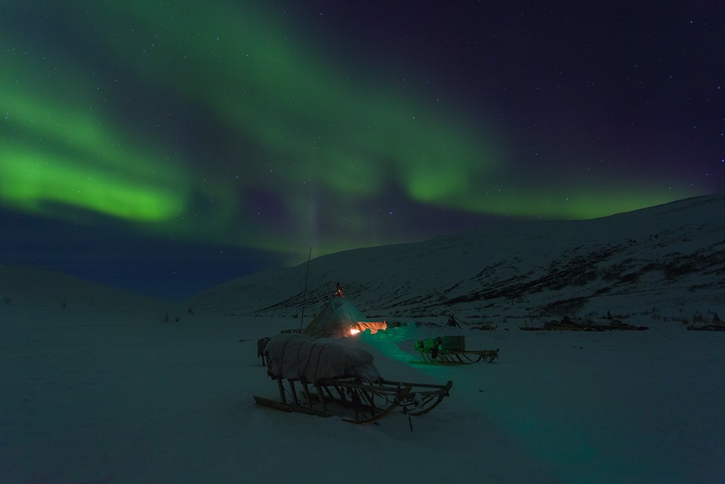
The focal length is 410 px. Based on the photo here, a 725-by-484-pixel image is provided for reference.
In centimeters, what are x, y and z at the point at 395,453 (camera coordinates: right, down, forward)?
(53, 337, 650)

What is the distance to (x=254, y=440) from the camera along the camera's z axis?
6958mm

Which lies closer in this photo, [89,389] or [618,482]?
[618,482]

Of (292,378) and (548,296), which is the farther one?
(548,296)

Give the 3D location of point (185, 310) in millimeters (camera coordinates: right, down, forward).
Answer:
(-21578, 8315, 49444)

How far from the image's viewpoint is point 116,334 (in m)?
23.2

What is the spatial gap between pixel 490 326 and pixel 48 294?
35.8 m

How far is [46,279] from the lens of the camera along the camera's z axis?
38550 millimetres

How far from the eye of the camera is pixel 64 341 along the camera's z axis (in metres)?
18.8

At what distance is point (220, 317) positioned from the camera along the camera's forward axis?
45686mm

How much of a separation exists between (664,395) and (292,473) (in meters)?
9.80

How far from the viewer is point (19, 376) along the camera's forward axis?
466 inches

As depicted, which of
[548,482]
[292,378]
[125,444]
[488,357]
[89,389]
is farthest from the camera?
[488,357]

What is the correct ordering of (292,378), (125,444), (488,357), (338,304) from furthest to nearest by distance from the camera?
(338,304)
(488,357)
(292,378)
(125,444)

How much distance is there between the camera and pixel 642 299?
3410 centimetres

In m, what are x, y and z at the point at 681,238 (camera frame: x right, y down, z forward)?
(42.90, -0.44, 55.10)

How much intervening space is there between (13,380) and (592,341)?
23.5 metres

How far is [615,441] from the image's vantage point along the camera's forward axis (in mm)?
7426

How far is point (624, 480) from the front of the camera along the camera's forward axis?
19.3ft

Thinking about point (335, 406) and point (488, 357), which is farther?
point (488, 357)

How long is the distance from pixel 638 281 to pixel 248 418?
48.0 m

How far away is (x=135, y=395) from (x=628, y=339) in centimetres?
2175

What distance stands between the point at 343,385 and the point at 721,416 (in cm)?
794
